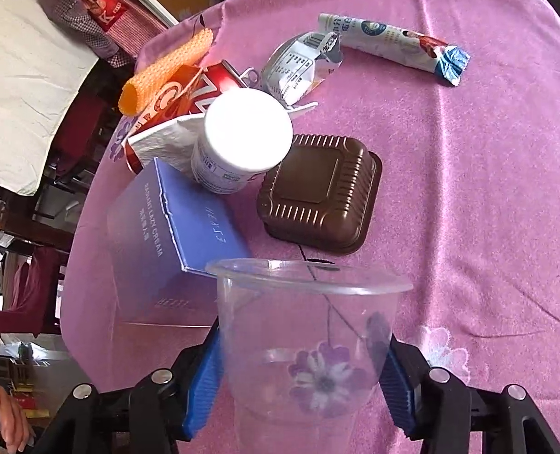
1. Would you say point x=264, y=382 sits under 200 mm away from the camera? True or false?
True
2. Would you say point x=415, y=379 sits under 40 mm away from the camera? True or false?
False
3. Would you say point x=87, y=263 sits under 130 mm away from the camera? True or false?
False
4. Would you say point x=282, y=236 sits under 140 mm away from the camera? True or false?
False
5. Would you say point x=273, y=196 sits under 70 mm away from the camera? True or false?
False
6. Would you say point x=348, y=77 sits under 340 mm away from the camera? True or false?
True
